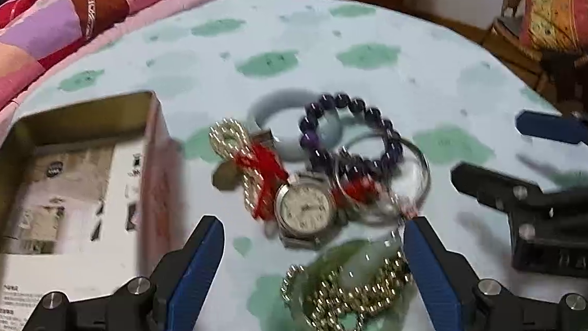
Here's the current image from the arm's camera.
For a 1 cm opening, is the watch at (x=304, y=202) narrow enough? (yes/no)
no
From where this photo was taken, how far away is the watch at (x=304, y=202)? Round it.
19 cm
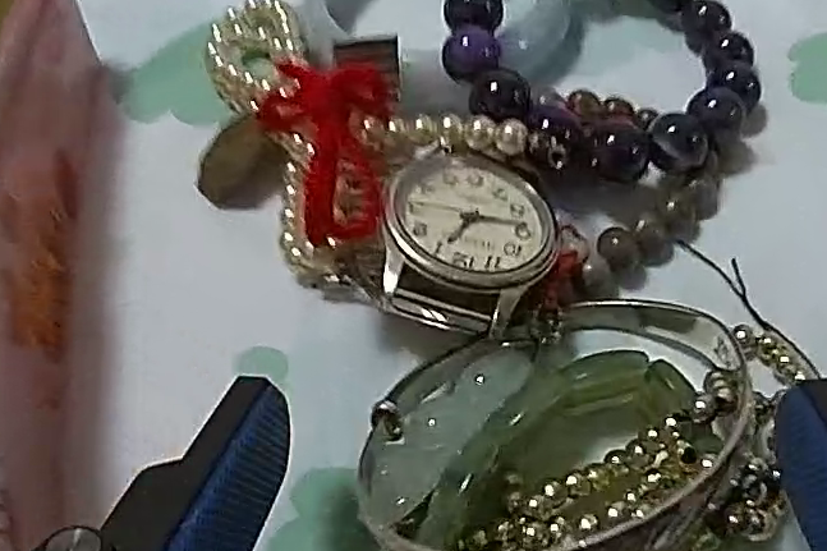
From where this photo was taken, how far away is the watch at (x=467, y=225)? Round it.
15 cm
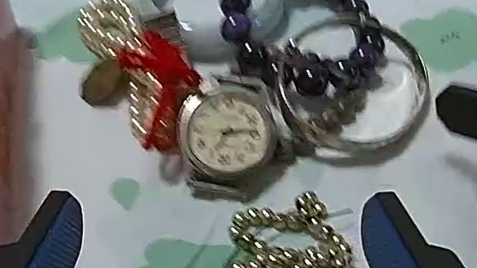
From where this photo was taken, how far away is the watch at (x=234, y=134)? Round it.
18 cm
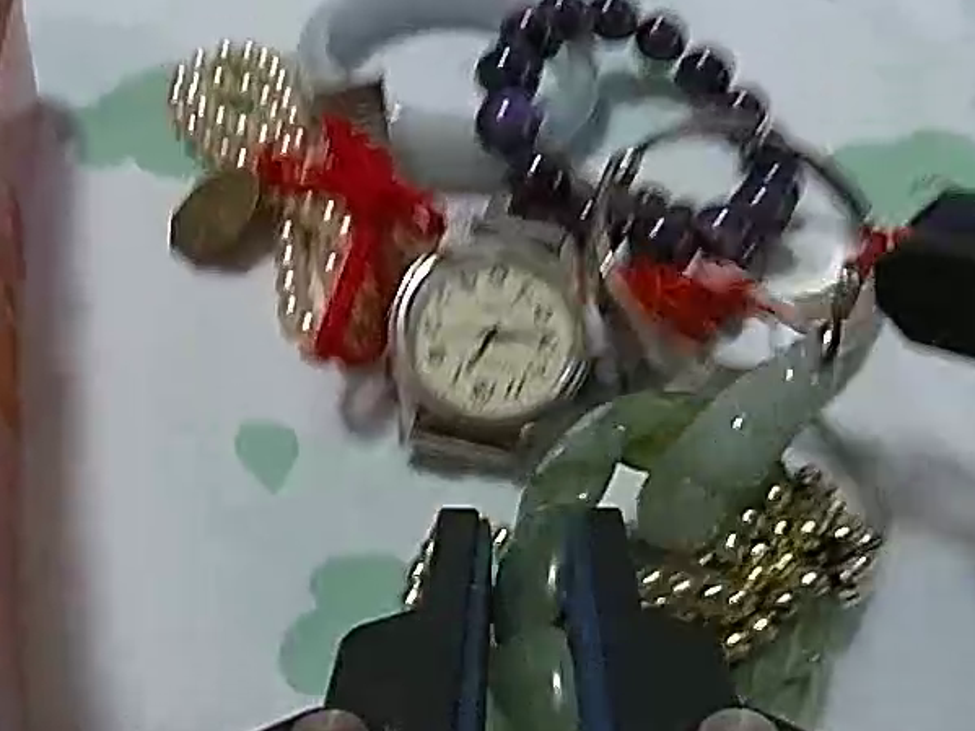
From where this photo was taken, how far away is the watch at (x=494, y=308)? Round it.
18 cm
